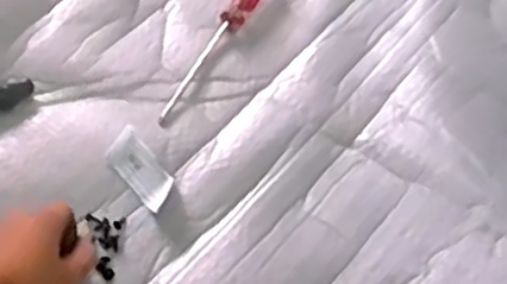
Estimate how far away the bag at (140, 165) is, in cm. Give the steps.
Edges: (114, 140), (167, 202)
Actual span ≈ 7.3 cm
Span in pixels = sqrt((167 - 114)^2 + (202 - 140)^2) = 82 px
Focal length ≈ 840 px
Distance from the camera = focal length * actual span / span in pixels = 840 * 7.3 / 82 = 74.8 cm
